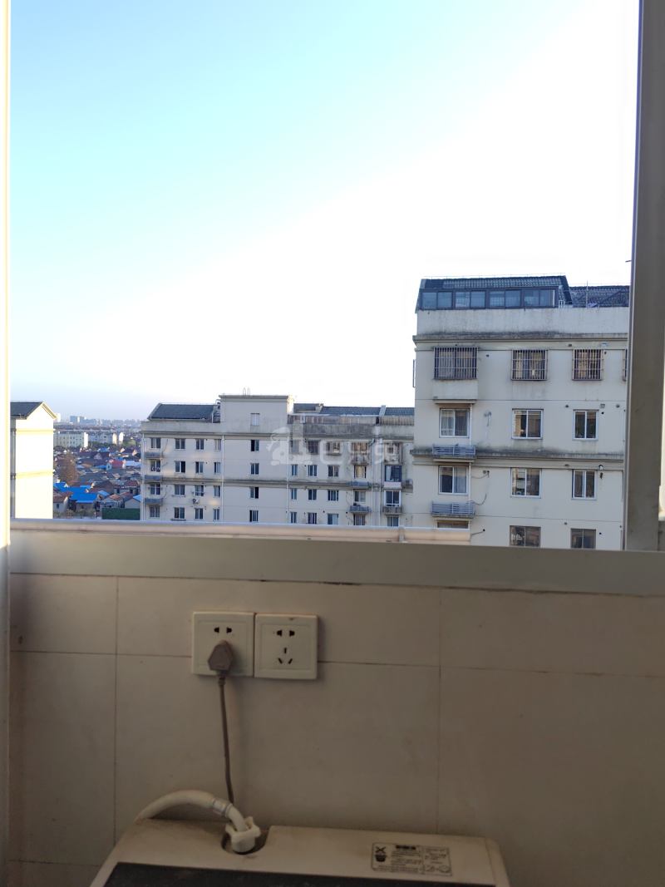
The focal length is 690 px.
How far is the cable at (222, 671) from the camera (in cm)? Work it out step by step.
Endpoints: (227, 641), (227, 798)
Real span ≈ 21.3 cm
Span in pixels = 798 − 641 = 157 px
Depth = focal length × real span / span in pixels = 690 × 21.3 / 157 = 93.6 cm
